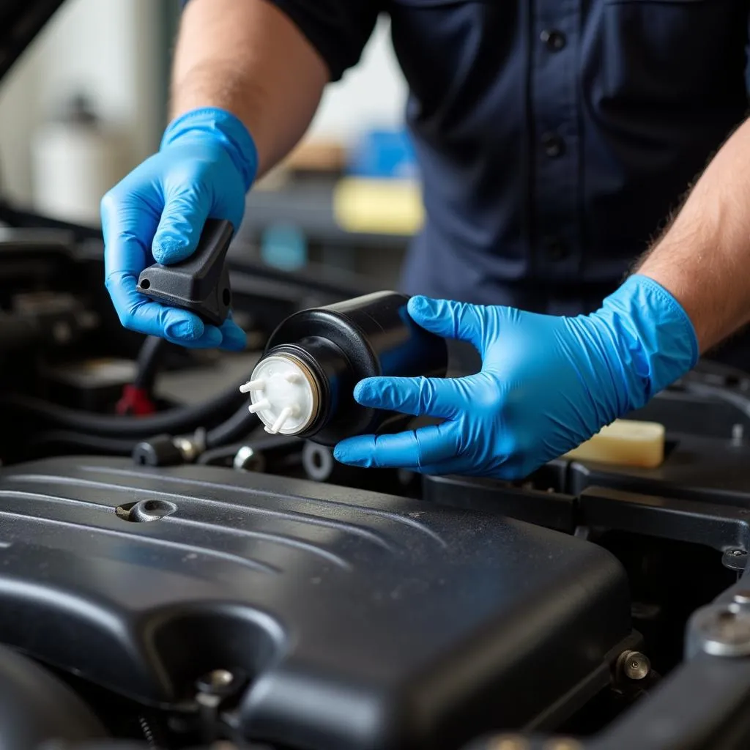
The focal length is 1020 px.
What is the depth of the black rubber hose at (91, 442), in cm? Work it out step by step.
Edge pixels: (31, 438), (133, 450)
Physical size ≈ 10.3 cm
Size in the image = sqrt((133 - 31)^2 + (450 - 438)^2) = 103 px
Distance from the camera = focal length * physical size / size in the image = 1020 * 10.3 / 103 = 102.0 cm
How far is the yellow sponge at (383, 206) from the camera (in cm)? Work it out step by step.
Edge pixels: (332, 205), (423, 209)
Physical size ≈ 30.6 cm
Size in the image = sqrt((423 - 332)^2 + (209 - 205)^2) = 91 px
Distance from the camera = focal length * physical size / size in the image = 1020 * 30.6 / 91 = 343.0 cm
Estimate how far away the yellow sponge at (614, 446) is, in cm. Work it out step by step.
Edge pixels: (565, 454), (662, 462)
Physical size ≈ 7.8 cm
Size in the image = sqrt((662 - 565)^2 + (462 - 454)^2) = 97 px
Distance from the camera = focal length * physical size / size in the image = 1020 * 7.8 / 97 = 82.0 cm
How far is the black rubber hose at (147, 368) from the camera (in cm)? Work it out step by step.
Edge pixels: (157, 336), (140, 389)
Physical size ≈ 5.4 cm
Size in the image = sqrt((157 - 140)^2 + (389 - 336)^2) = 56 px
Distance from the camera = focal length * physical size / size in the image = 1020 * 5.4 / 56 = 98.4 cm
